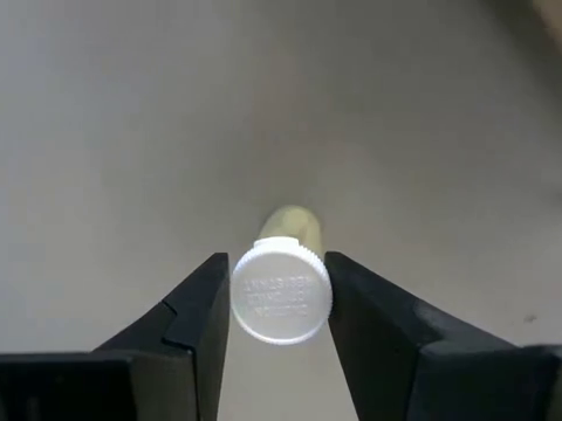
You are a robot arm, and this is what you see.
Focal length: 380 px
What's the distance to point x=123, y=236 from the camera position? A rough figure will do. Answer in a sentence. Its depth is about 6 inches.
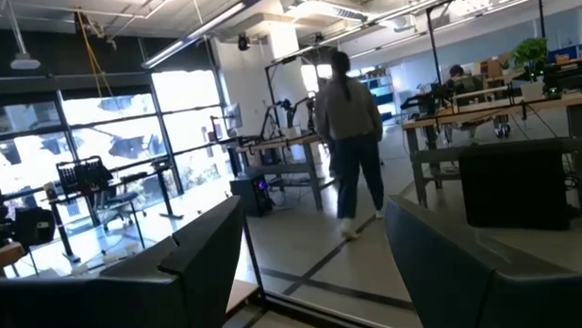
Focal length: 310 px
What's the distance to point x=407, y=167 from the camera position? A rough figure will do. Answer in a sentence. Its depth is about 172 inches.
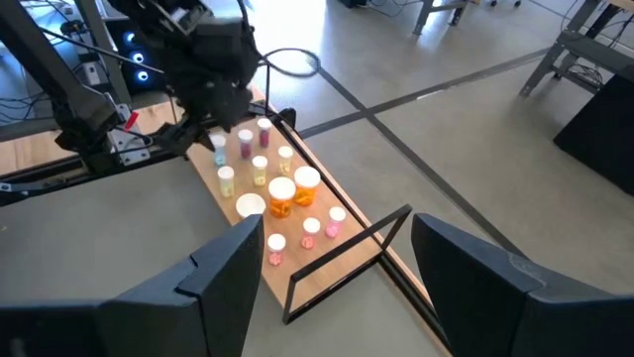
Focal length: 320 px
What's the distance to point x=561, y=61 from the camera position? A rough figure will do. Answer in a sentence. Its depth is about 105 inches.
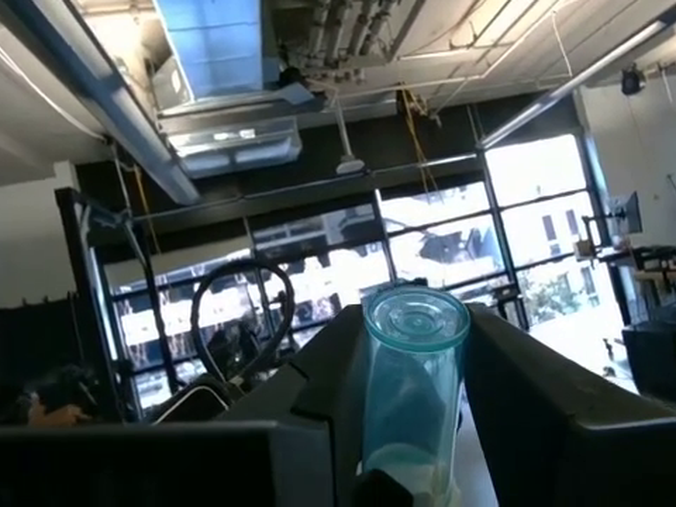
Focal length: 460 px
What's the distance to point x=434, y=72 from the camera position? A rough figure will do. Answer in a sentence. Its depth is about 175 inches.
